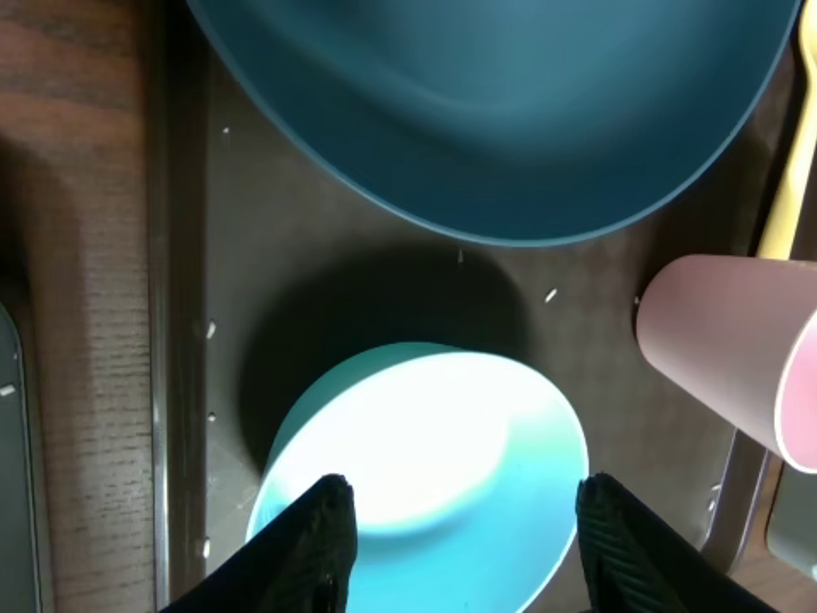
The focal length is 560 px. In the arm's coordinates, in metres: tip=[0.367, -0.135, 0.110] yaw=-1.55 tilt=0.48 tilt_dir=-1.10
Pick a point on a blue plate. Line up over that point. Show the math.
Blue plate: at (519, 118)
Spot straight below the gripper: (320, 326)
Offset right in the picture ≈ 0.074 m
Offset up in the picture ≈ 0.073 m
Picture right, in the arm's axes = (cos(yaw), sin(yaw)) = (cos(-1.55), sin(-1.55)) = (0.021, -1.000)
Picture up, in the arm's axes = (-sin(yaw), cos(yaw)) = (1.000, 0.021)
Move = offset right × picture right + offset up × picture up = 0.074 × (0.021, -1.000) + 0.073 × (1.000, 0.021) = (0.075, -0.072) m
Target = tip + move = (0.367, -0.135) + (0.075, -0.072) = (0.442, -0.207) m
Length of the move = √(0.075² + (-0.072)²) = 0.104 m
Lined up before moving (within 0.02 m)? 0.104 ≥ 0.02, so no
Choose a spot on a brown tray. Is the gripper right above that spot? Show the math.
Brown tray: at (285, 263)
Spot straight below the gripper: (320, 326)
Offset right in the picture ≈ -0.010 m
Offset up in the picture ≈ 0.024 m
Picture right, in the arm's axes = (cos(yaw), sin(yaw)) = (cos(-1.55), sin(-1.55)) = (0.021, -1.000)
Picture up, in the arm's axes = (-sin(yaw), cos(yaw)) = (1.000, 0.021)
Move = offset right × picture right + offset up × picture up = -0.010 × (0.021, -1.000) + 0.024 × (1.000, 0.021) = (0.024, 0.011) m
Target = tip + move = (0.367, -0.135) + (0.024, 0.011) = (0.391, -0.124) m
Length of the move = √(0.024² + 0.011²) = 0.026 m
Lined up (within 0.02 m)? 0.026 ≥ 0.02, so no
